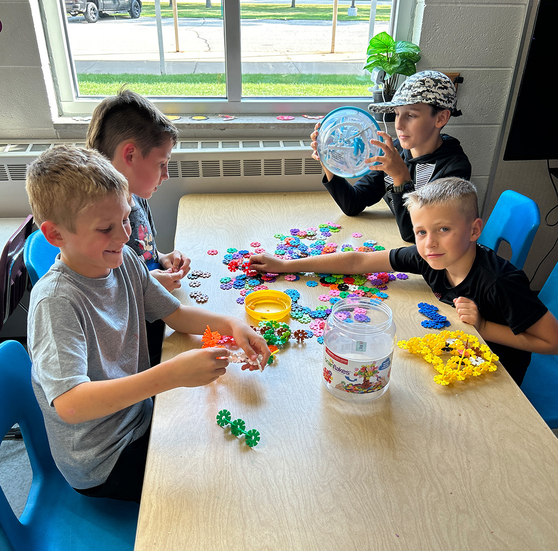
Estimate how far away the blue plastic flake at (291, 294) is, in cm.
141.3
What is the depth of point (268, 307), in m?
1.357
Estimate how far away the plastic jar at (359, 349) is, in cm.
103.7
